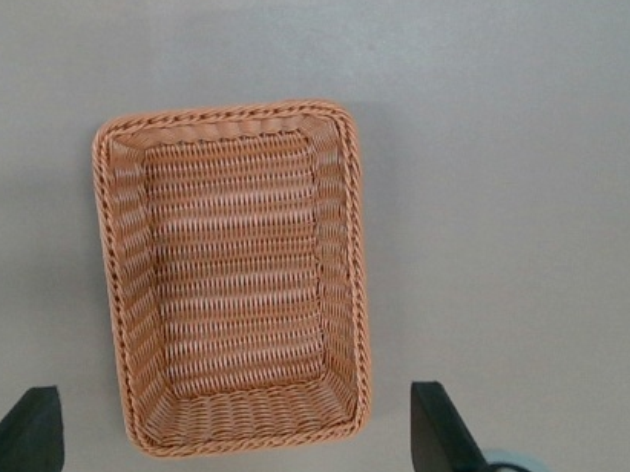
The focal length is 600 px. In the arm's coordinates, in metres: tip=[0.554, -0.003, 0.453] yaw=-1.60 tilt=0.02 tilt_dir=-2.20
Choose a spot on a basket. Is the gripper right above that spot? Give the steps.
Basket: pixel (111, 267)
Spot straight below the gripper: (253, 182)
Gap right in the picture ≈ -0.131 m
Gap up in the picture ≈ -0.068 m
Picture right, in the arm's axes = (cos(yaw), sin(yaw)) = (cos(-1.60), sin(-1.60)) = (-0.029, -1.000)
Picture up, in the arm's axes = (-sin(yaw), cos(yaw)) = (1.000, -0.029)
Move = gap right × picture right + gap up × picture up = -0.131 × (-0.029, -1.000) + (-0.068) × (1.000, -0.029) = (-0.064, 0.133) m
New position = tip + move = (0.554, -0.003) + (-0.064, 0.133) = (0.490, 0.130) m
Distance to move = √((-0.064)² + 0.133²) = 0.148 m
Lined up (within 0.02 m)? 0.148 ≥ 0.02, so no
